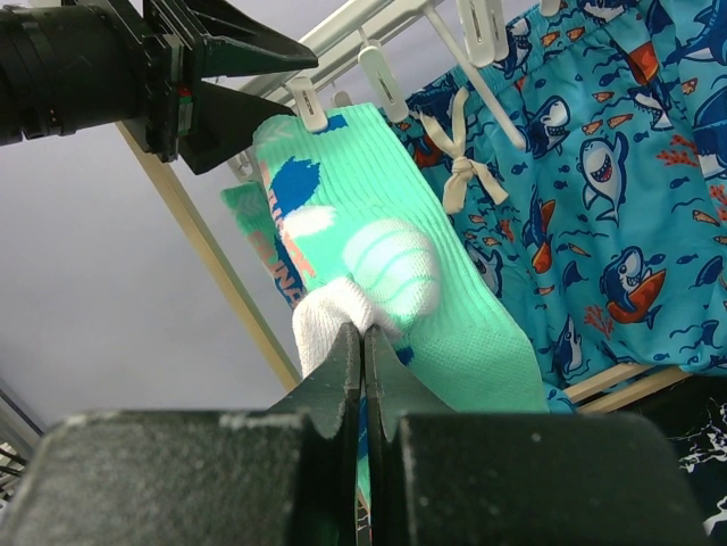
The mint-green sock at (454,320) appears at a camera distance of 17.1 cm.
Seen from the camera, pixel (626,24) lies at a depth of 32.4 cm.
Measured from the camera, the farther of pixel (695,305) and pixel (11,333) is pixel (11,333).
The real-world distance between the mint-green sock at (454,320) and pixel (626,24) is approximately 29.9 cm.
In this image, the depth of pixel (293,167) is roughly 25.3 cm.
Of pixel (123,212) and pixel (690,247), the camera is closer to pixel (690,247).
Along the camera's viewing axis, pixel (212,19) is 24.7 cm out.
